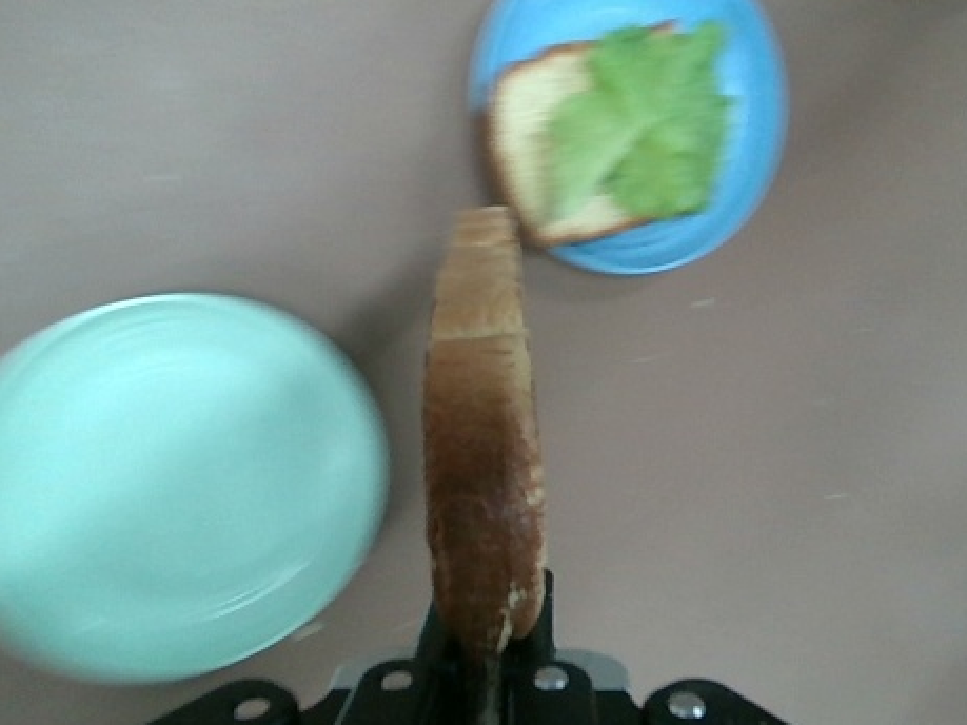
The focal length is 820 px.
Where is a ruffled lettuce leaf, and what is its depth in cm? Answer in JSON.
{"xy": [643, 119], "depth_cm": 44.8}
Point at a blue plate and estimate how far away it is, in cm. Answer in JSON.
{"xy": [727, 1], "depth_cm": 50.0}
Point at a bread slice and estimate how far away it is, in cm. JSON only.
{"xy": [521, 148], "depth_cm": 43.7}
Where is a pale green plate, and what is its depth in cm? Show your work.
Location: (150, 477)
Edge pixels: (99, 306), (211, 670)
Size in the image = √((211 - 99)² + (670 - 306)²) = 381 px
True size ≈ 20.5 cm
Distance = focal length · true size / size in the image = 820 · 20.5 / 381 = 44.1 cm
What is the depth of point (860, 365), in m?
0.58
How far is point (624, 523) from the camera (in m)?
0.54
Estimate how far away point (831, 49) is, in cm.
54.1
